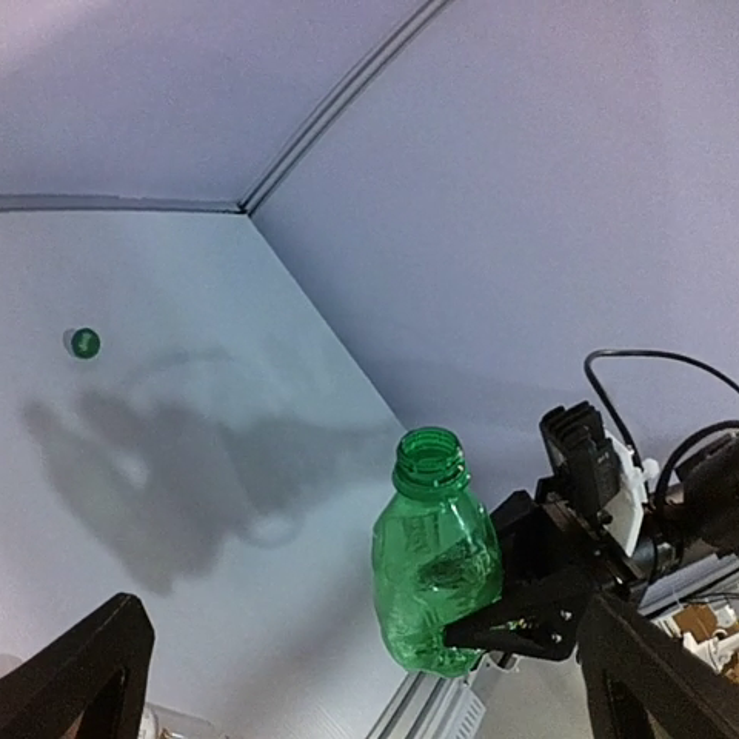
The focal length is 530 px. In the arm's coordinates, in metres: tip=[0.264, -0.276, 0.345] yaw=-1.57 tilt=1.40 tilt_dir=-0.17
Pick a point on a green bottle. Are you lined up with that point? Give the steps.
Green bottle: at (436, 550)
Spot straight below the gripper: (8, 715)
Error right in the image ≈ 0.086 m
Error up in the image ≈ 0.072 m
Image right, in the arm's axes = (cos(yaw), sin(yaw)) = (cos(-1.57), sin(-1.57)) = (0.001, -1.000)
Image up, in the arm's axes = (-sin(yaw), cos(yaw)) = (1.000, 0.001)
Move = error right × image right + error up × image up = 0.086 × (0.001, -1.000) + 0.072 × (1.000, 0.001) = (0.072, -0.086) m
Target = tip + move = (0.264, -0.276) + (0.072, -0.086) = (0.336, -0.362) m
Distance to move = √(0.072² + (-0.086)²) = 0.112 m
Lined up (within 0.02 m)? 0.112 ≥ 0.02, so no
